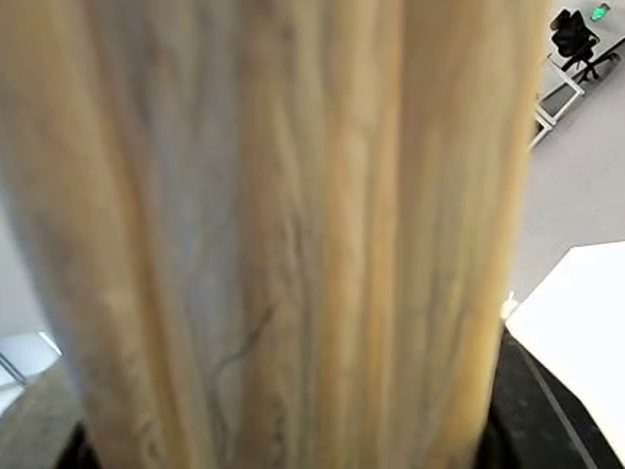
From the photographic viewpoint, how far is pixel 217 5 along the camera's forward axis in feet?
0.143

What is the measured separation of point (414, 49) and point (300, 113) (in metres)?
0.013

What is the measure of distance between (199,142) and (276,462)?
0.141 feet

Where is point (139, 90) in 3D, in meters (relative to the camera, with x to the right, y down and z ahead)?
(-0.018, -0.015, 0.046)

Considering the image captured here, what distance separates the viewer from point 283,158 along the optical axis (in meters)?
0.048

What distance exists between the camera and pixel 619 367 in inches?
19.50

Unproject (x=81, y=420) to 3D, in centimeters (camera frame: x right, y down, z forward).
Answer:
(-3.2, 2.5, 5.7)

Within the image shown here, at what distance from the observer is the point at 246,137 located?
0.156 feet

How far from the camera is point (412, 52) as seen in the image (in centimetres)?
4.7

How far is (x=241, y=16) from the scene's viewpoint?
4.4 cm

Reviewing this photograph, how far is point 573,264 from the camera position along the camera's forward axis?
761 mm

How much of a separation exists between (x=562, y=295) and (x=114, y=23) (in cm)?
78.5

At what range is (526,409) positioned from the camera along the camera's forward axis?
61mm

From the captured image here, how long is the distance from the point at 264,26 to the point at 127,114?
17mm

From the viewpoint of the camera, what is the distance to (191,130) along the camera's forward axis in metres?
0.047

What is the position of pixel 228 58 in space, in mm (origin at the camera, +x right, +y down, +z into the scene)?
(-9, -18, 45)
